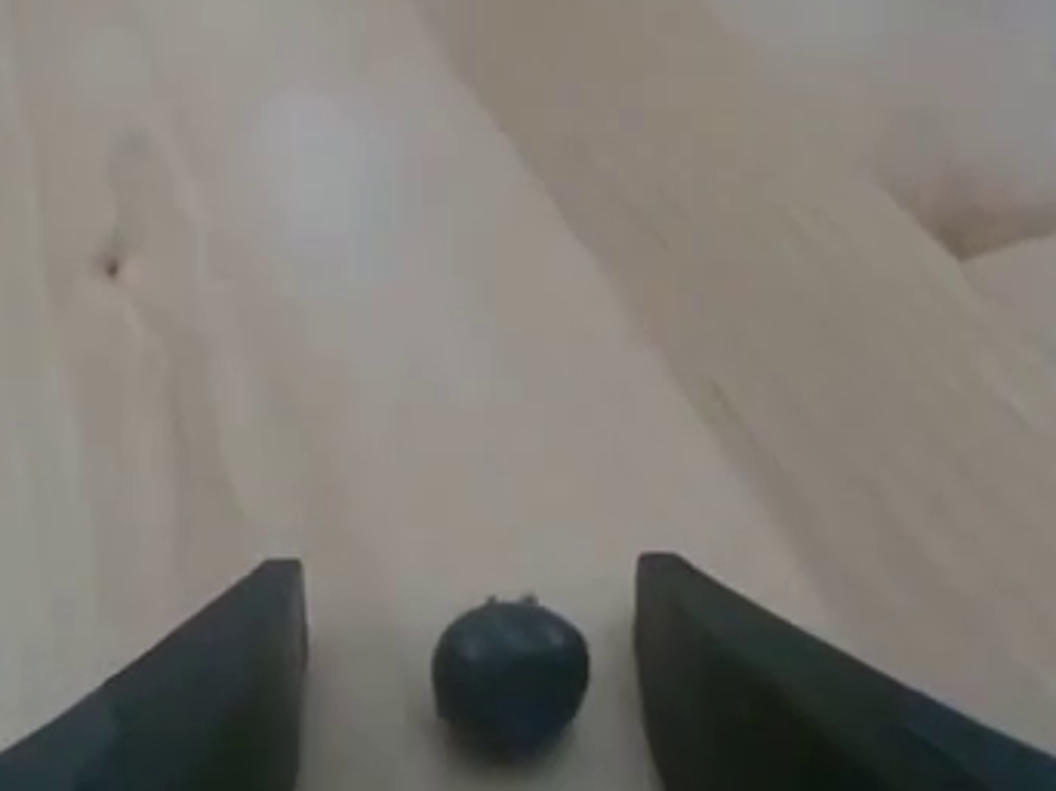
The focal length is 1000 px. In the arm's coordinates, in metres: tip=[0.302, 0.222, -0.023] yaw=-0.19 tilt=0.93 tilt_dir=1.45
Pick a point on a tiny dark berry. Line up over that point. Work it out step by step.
Tiny dark berry: pixel (512, 675)
Going straight down, the gripper lands at: (491, 607)
Offset right in the image ≈ 0.000 m
Offset up in the image ≈ -0.013 m
Image right, in the arm's axes = (cos(yaw), sin(yaw)) = (cos(-0.19), sin(-0.19)) = (0.982, -0.189)
Image up, in the arm's axes = (-sin(yaw), cos(yaw)) = (0.189, 0.982)
Move = offset right × image right + offset up × image up = 0.000 × (0.982, -0.189) + (-0.013) × (0.189, 0.982) = (-0.002, -0.013) m
Target = tip + move = (0.302, 0.222) + (-0.002, -0.013) = (0.300, 0.209) m
Length of the move = √((-0.002)² + (-0.013)²) = 0.013 m
Lined up to begin with (within 0.02 m)? 0.013 < 0.02, so yes
